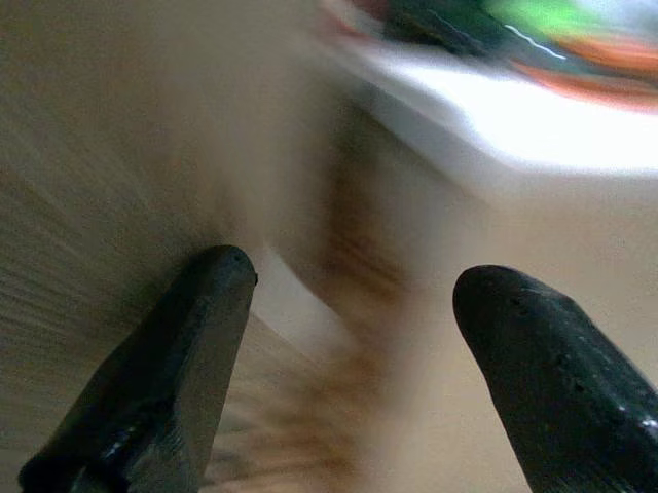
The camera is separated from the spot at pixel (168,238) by 8.6 centimetres.
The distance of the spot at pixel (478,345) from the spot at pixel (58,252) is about 8.5 centimetres.
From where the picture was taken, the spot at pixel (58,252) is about 7.4 centimetres away.
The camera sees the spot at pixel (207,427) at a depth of 7.2 centimetres.
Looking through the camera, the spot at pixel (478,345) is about 9.0 centimetres away.
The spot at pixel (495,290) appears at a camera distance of 8.5 centimetres.
